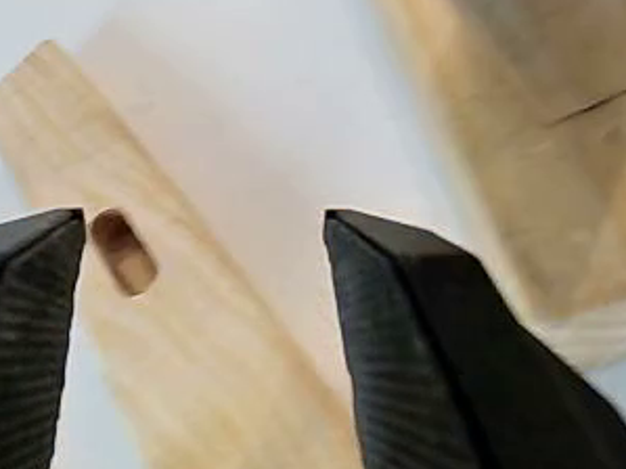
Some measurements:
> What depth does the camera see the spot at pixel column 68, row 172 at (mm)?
164 millimetres.
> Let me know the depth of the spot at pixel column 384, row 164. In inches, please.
5.8 inches.
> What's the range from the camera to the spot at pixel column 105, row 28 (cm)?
22.6 centimetres.
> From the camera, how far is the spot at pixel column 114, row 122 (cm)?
16.8 centimetres.
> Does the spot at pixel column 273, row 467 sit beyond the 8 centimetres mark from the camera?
Yes.
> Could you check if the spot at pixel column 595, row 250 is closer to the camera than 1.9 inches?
No.
